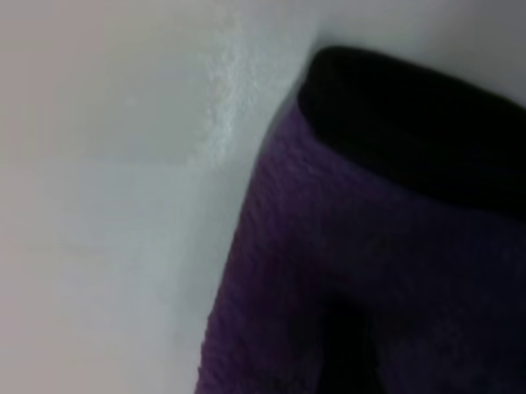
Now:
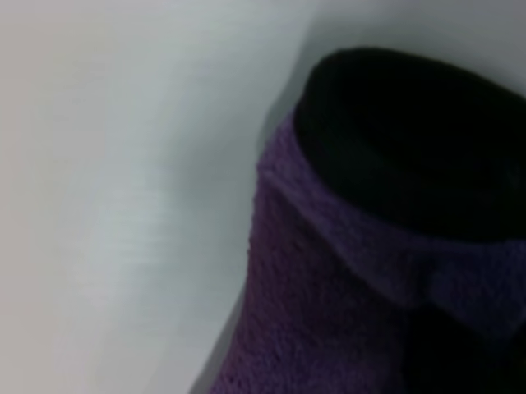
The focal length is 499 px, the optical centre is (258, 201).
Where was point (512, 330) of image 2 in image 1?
on the gripper
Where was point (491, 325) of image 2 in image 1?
on the gripper
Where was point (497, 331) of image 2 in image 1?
on the gripper
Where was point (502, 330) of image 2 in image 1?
on the gripper
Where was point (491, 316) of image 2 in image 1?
on the gripper
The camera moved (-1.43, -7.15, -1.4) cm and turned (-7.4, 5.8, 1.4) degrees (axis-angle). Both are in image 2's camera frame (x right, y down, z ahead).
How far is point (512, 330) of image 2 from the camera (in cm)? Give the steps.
In image 1: it moves with the camera, so can't triangulate
Depth ≈ 11.0 cm
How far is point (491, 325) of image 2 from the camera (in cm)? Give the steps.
In image 1: it moves with the camera, so can't triangulate
Depth ≈ 11.5 cm
